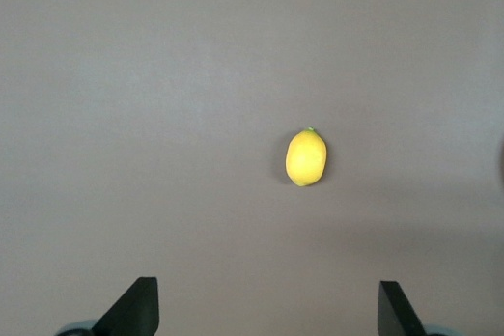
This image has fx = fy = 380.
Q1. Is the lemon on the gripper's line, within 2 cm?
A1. No

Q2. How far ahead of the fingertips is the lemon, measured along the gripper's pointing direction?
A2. Looks like 41.2 cm.

